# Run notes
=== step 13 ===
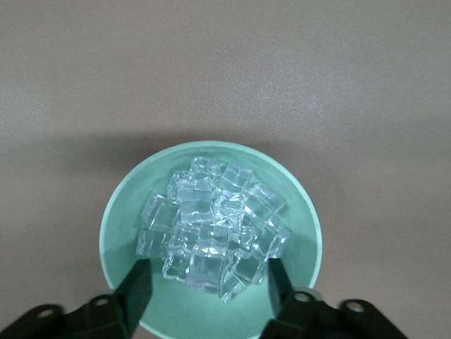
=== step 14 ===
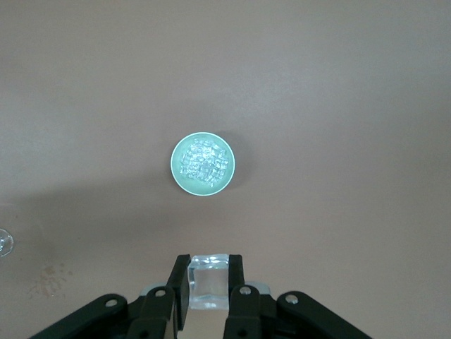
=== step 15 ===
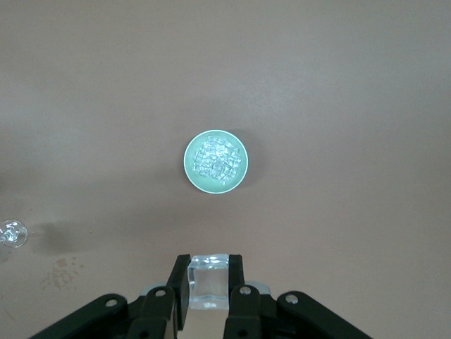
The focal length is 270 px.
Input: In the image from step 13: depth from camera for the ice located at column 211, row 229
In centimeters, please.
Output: 19.0
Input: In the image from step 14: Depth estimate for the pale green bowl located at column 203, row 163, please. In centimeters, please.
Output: 59.5
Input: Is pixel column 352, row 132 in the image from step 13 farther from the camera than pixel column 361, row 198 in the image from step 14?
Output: no
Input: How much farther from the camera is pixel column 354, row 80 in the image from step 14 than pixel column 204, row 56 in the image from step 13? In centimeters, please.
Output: 40.3
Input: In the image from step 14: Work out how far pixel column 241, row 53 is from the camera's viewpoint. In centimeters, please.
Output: 58.7
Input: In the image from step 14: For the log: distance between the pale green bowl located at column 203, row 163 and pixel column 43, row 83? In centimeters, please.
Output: 39.1
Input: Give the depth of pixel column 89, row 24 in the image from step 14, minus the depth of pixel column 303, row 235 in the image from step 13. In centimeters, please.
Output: 40.0
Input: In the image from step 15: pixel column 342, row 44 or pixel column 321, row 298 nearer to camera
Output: pixel column 342, row 44
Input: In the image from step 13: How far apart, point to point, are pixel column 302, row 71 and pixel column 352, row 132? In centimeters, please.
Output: 5.9
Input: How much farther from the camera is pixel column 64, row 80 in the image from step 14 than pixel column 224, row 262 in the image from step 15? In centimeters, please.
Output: 44.2
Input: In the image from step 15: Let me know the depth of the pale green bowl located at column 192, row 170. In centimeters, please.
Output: 59.4
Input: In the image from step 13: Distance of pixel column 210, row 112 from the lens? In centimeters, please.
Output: 20.3
